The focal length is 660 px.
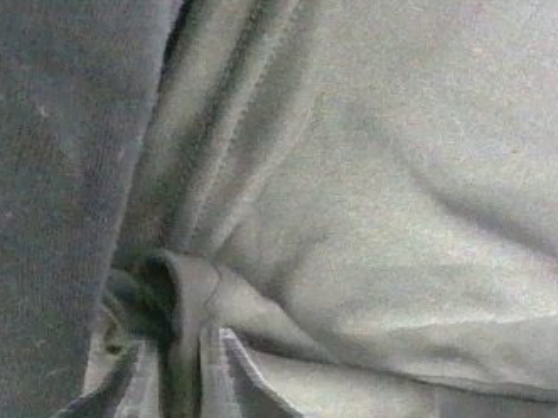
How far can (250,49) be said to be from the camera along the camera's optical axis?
0.453 feet

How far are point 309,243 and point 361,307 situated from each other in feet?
0.10

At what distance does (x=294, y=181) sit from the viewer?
0.17 meters

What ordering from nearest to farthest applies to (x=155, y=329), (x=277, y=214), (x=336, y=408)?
(x=155, y=329), (x=277, y=214), (x=336, y=408)

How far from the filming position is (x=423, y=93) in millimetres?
175

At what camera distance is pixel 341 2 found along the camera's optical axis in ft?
0.48

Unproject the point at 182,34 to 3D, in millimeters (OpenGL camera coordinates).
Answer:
(-19, 34, -131)

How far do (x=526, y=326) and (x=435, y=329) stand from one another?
4.3cm

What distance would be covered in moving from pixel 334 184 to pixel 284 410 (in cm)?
8.8

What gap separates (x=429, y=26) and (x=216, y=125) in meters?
0.06

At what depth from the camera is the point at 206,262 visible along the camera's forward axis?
0.16 metres

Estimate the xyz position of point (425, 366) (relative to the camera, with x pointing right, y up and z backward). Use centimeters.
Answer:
(4.9, -5.3, -22.7)

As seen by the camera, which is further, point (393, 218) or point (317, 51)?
point (393, 218)

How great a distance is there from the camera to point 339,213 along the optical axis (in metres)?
0.18

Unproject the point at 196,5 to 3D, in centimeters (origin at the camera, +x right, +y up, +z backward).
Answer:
(-1.6, 3.9, -12.9)

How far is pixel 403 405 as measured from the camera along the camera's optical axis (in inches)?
8.63

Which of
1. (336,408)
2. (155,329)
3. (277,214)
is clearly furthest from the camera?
(336,408)

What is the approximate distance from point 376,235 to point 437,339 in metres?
0.06

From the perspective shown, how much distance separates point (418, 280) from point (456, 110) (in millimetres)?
51

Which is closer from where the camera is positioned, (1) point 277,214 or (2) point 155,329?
(2) point 155,329

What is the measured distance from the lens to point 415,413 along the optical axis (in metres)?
0.22

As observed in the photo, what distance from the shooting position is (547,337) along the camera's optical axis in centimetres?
25.3
